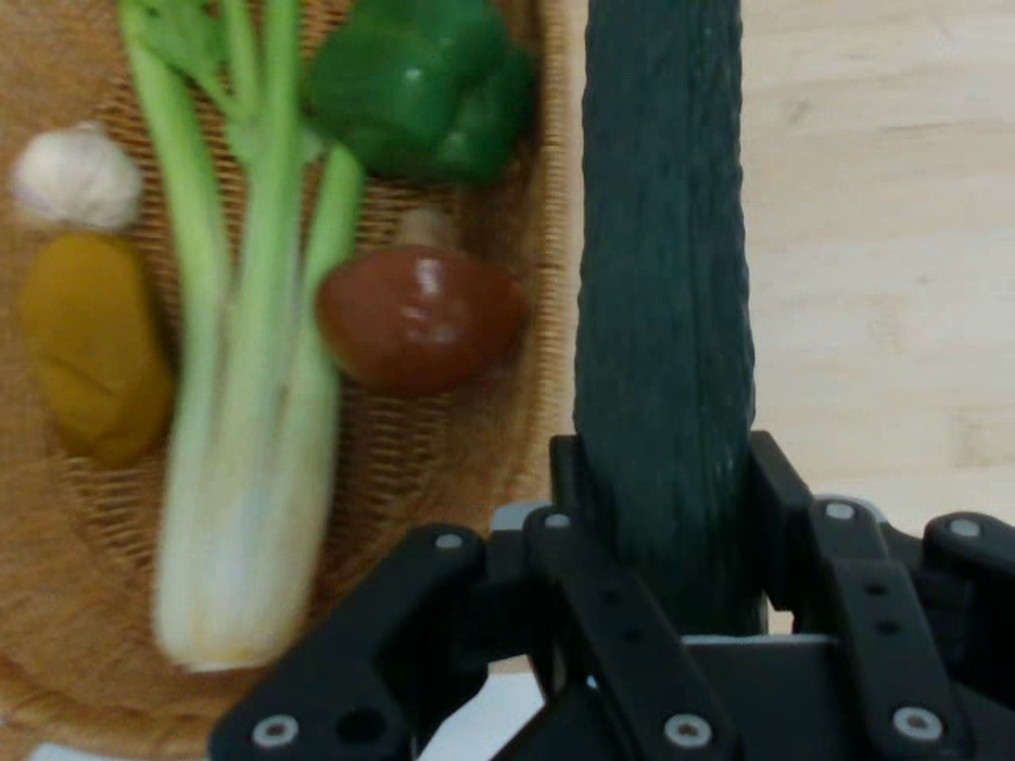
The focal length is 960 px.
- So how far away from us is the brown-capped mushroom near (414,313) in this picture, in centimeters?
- 33.5 cm
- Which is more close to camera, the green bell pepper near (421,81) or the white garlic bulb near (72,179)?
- the green bell pepper
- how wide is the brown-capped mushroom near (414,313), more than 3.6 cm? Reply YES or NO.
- YES
